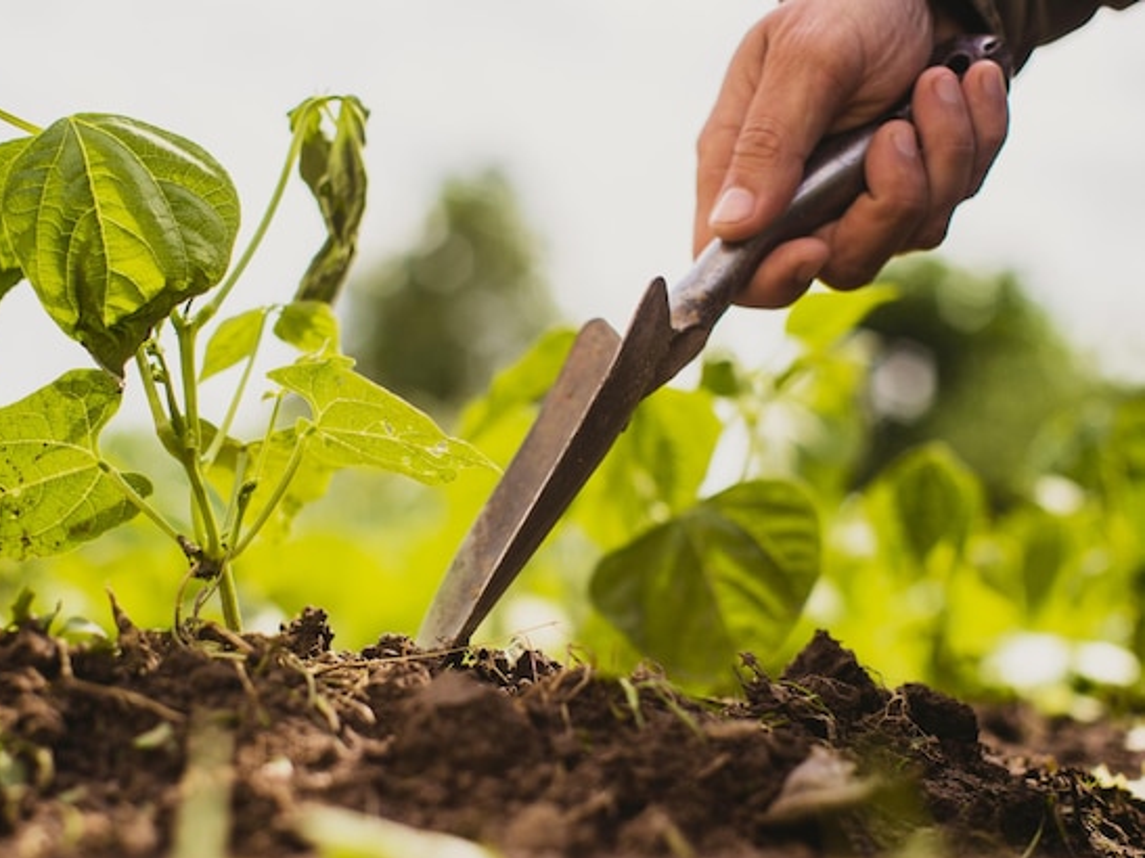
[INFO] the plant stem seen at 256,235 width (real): 0.3 cm
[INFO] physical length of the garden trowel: 28.2 cm
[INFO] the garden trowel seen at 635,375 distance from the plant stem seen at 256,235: 13.3 cm
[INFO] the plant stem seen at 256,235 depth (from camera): 66.0 cm
